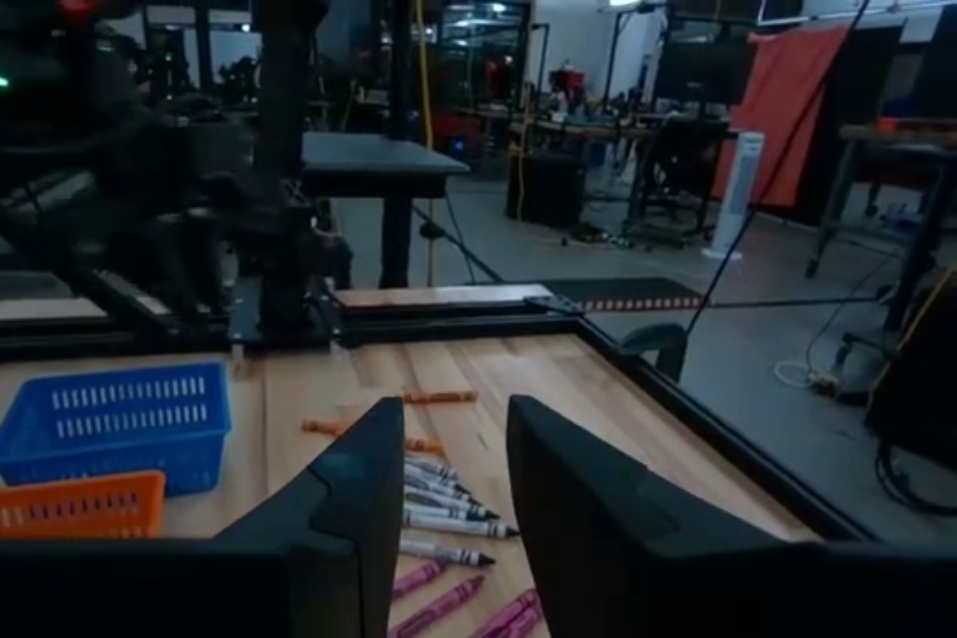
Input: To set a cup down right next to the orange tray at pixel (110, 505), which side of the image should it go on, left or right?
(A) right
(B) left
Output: (B) left
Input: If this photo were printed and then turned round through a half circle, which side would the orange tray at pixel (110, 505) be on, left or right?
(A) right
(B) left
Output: (A) right
